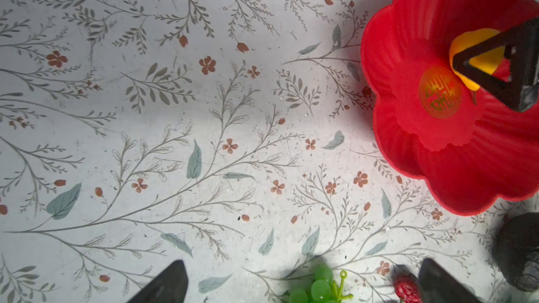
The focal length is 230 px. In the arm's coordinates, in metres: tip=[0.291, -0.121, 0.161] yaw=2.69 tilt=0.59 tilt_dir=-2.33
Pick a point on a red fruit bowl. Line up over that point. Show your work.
Red fruit bowl: at (478, 149)
Going straight down, the gripper lands at: (269, 206)
Error right in the picture ≈ 0.252 m
Error up in the picture ≈ 0.056 m
Picture right, in the arm's axes = (cos(yaw), sin(yaw)) = (cos(2.69), sin(2.69)) = (-0.900, 0.436)
Picture up, in the arm's axes = (-sin(yaw), cos(yaw)) = (-0.436, -0.900)
Move = error right × picture right + error up × picture up = 0.252 × (-0.900, 0.436) + 0.056 × (-0.436, -0.900) = (-0.251, 0.059) m
Target = tip + move = (0.291, -0.121) + (-0.251, 0.059) = (0.040, -0.062) m
Distance to move = √((-0.251)² + 0.059²) = 0.258 m
Lined up already (within 0.02 m)? 0.258 ≥ 0.02, so no
